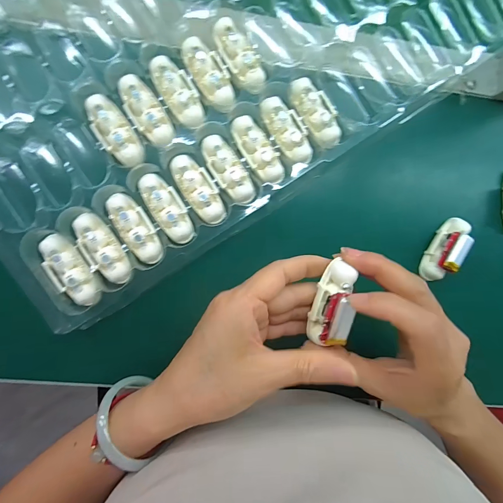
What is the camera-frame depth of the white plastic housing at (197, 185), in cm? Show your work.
Opposite edges: (176, 155), (220, 223)
Real size across the view ≈ 6.7 cm
Apparent size = √((220 − 176)² + (223 − 155)²) = 81 px
Focal length ≈ 300 px
Distance from the camera = focal length × real size ÷ apparent size = 300 × 6.7 ÷ 81 = 24.8 cm
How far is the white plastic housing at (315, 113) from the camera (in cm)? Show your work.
Opposite edges: (296, 79), (337, 145)
Real size across the view ≈ 6.8 cm
Apparent size = √((337 − 296)² + (145 − 79)²) = 78 px
Distance from the camera = focal length × real size ÷ apparent size = 300 × 6.8 ÷ 78 = 26.2 cm
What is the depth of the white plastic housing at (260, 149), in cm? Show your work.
Opposite edges: (236, 117), (279, 182)
Real size across the view ≈ 6.6 cm
Apparent size = √((279 − 236)² + (182 − 117)²) = 78 px
Distance from the camera = focal length × real size ÷ apparent size = 300 × 6.6 ÷ 78 = 25.4 cm
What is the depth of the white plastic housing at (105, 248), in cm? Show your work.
Opposite edges: (79, 214), (126, 283)
Real size across the view ≈ 6.8 cm
Apparent size = √((126 − 79)² + (283 − 214)²) = 83 px
Distance from the camera = focal length × real size ÷ apparent size = 300 × 6.8 ÷ 83 = 24.6 cm
